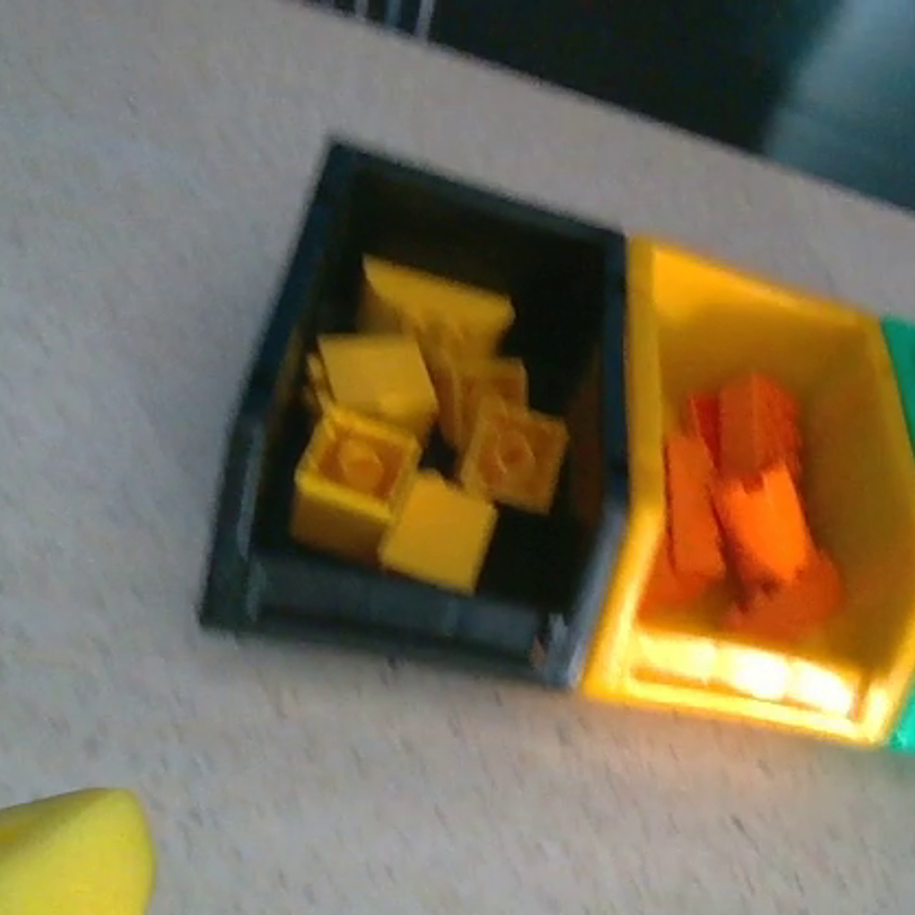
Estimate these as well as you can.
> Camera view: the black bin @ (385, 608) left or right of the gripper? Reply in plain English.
With the gripper as reference, the black bin @ (385, 608) sits to the left.
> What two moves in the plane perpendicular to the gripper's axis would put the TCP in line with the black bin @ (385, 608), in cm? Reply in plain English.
The alignment correction needed for the black bin @ (385, 608) in the gripper's frame is 5.8 cm left and 7.1 cm down.
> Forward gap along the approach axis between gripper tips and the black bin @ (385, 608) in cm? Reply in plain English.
For the fingertips to be even with the black bin @ (385, 608), the arm must advance 15.7 cm.
